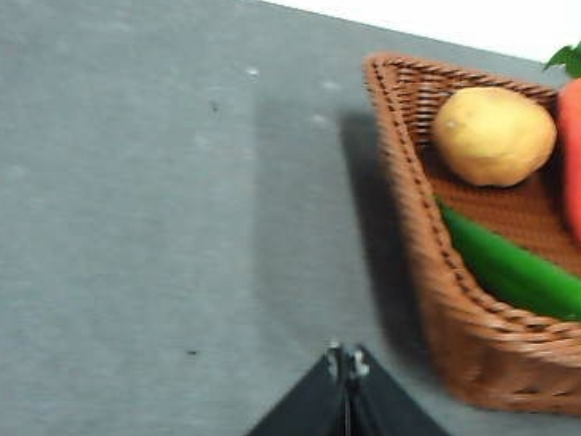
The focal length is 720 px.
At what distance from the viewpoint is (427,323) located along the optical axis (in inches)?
12.59

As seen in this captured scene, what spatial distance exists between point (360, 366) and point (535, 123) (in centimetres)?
36.3

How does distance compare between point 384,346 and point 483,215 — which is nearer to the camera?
point 384,346

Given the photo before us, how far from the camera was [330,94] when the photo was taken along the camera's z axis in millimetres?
570

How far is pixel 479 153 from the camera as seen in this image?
432 mm

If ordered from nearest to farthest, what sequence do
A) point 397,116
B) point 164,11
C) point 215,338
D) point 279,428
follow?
point 279,428 < point 215,338 < point 397,116 < point 164,11

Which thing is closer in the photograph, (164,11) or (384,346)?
(384,346)

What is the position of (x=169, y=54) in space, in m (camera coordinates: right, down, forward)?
(-0.092, -0.125, 0.564)

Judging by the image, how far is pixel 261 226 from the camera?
0.391 meters

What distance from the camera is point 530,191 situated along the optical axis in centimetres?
47.6

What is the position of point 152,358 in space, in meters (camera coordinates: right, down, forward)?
(-0.055, 0.056, 0.294)

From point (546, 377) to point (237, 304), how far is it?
13.8 cm

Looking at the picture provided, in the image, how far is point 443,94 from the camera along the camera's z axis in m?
0.496

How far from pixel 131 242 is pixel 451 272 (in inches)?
6.24

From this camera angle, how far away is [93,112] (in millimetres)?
457

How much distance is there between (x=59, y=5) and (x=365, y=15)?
0.308 m

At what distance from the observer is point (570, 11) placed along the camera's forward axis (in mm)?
766

